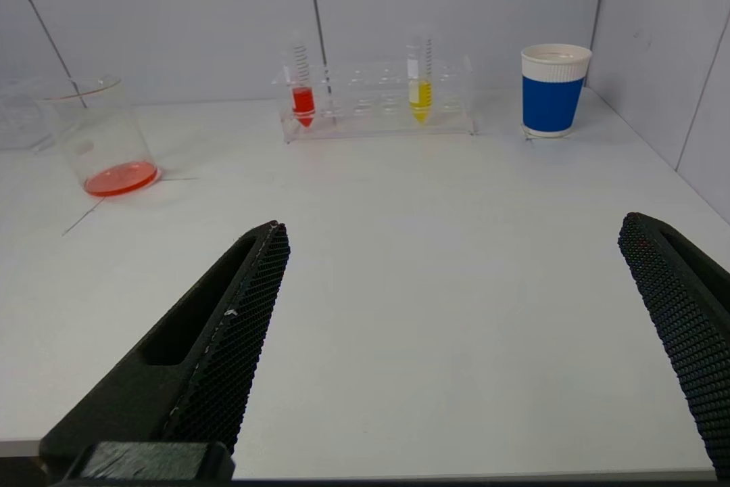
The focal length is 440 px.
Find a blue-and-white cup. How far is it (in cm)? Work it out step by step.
Position in the image: (550, 113)
Opposite edges: (556, 44), (556, 136)
Size in the image = 136 − 44 = 92 px
Actual size ≈ 11.0 cm
Depth = focal length × actual size / size in the image = 440 × 11.0 / 92 = 52.6 cm
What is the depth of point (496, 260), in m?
0.348
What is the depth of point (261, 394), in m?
0.256
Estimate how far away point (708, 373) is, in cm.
8.5
